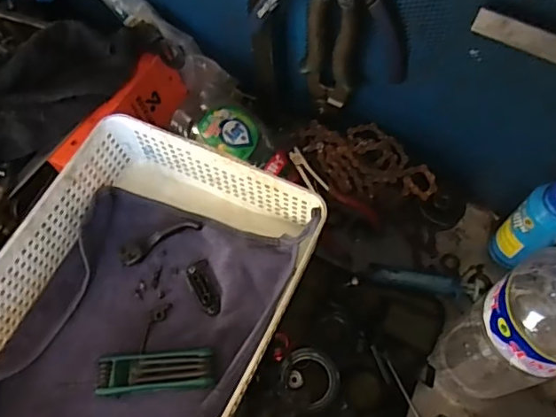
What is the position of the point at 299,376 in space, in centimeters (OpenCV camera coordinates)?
(2.2, 16.8, 52.7)

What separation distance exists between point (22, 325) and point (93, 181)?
0.510 ft

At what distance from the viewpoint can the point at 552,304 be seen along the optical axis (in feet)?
1.162

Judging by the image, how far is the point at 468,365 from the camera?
500 millimetres

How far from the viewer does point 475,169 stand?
55.6cm

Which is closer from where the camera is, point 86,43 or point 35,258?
point 35,258

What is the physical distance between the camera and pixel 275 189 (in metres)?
0.508

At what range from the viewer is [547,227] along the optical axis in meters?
0.457

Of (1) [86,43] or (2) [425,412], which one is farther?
(1) [86,43]

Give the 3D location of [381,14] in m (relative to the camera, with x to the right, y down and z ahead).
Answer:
(0.086, -0.160, 0.433)

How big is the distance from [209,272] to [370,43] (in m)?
0.269

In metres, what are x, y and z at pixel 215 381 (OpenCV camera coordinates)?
(-0.058, 0.159, 0.489)

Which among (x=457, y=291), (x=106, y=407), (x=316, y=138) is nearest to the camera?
(x=106, y=407)

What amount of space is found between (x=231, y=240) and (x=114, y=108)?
19.1cm

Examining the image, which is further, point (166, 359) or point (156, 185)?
point (156, 185)

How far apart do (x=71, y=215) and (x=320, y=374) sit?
0.292 meters

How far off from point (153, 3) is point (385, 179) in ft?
1.044

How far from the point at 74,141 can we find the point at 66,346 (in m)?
0.205

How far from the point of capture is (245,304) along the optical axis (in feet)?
1.705

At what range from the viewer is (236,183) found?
539mm

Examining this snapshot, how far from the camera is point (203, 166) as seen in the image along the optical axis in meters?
0.541

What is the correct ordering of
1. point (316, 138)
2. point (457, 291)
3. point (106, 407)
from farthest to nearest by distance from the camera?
1. point (316, 138)
2. point (457, 291)
3. point (106, 407)

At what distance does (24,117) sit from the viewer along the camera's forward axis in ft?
1.717
